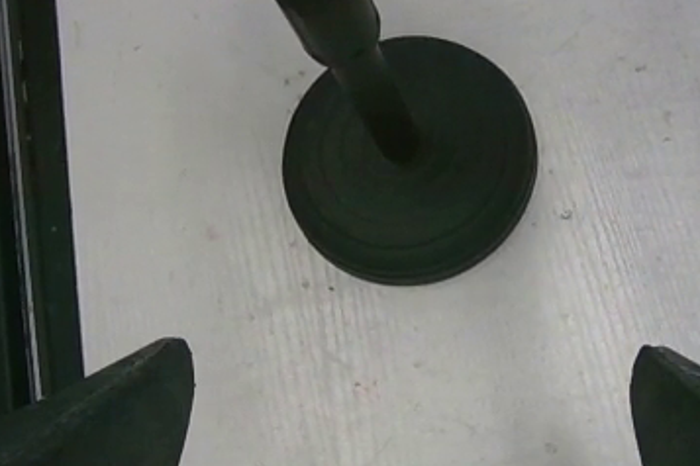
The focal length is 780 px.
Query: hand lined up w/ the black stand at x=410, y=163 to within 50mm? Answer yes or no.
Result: no
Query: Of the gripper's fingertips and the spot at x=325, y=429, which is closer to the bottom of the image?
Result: the spot at x=325, y=429
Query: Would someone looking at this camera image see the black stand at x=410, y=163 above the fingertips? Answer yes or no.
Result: yes
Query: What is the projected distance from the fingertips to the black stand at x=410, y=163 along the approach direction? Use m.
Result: 0.158m
